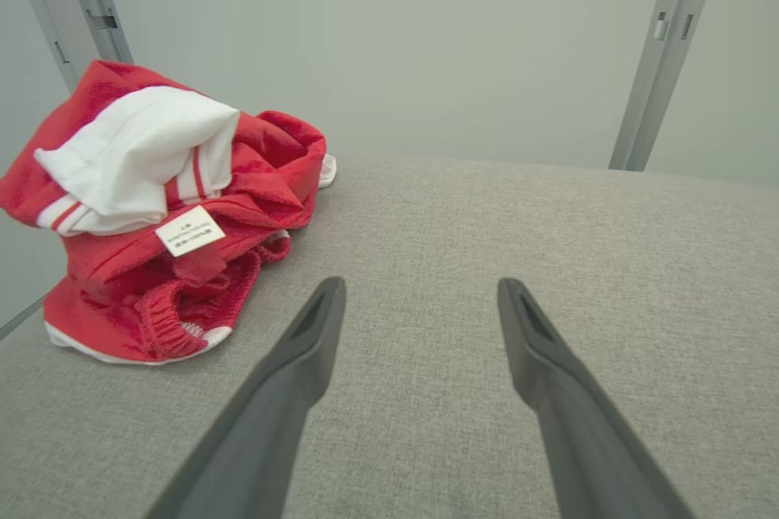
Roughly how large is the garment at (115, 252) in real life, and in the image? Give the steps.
Actual size ~ 16.3 cm
Opposite edges: (52, 340), (224, 105)
Size in the image = sqrt((224 - 52)**2 + (340 - 105)**2) = 291 px
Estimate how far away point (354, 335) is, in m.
0.216
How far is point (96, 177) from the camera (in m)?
0.183
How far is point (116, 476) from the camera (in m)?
0.165
